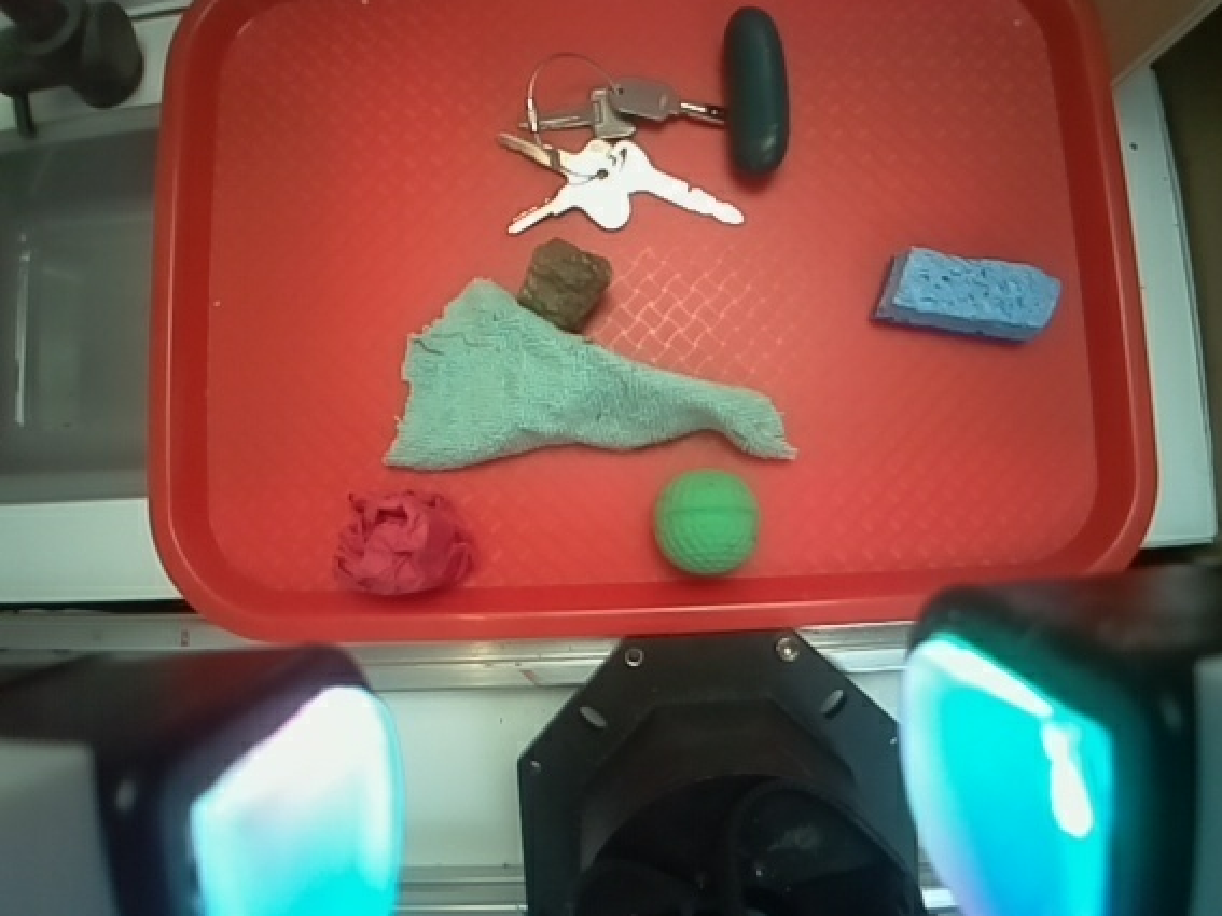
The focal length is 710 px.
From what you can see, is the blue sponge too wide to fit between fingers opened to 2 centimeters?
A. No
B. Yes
B

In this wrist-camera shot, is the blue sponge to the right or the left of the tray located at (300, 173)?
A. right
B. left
A

